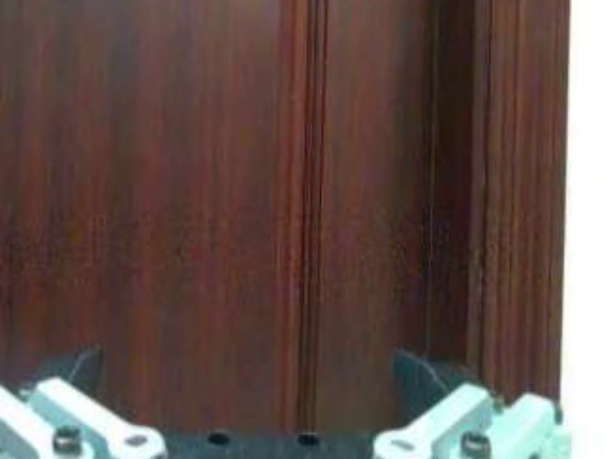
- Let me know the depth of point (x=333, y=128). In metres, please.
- About 0.651 m from the camera.
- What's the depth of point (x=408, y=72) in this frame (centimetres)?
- It's roughly 65.9 cm from the lens.
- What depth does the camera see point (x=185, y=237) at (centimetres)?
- Approximately 63.5 cm.
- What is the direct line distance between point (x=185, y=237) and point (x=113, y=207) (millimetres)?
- I'd say 79 mm.
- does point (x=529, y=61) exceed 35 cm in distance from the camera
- Yes.
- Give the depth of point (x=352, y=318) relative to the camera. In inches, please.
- 26.3 in or so.
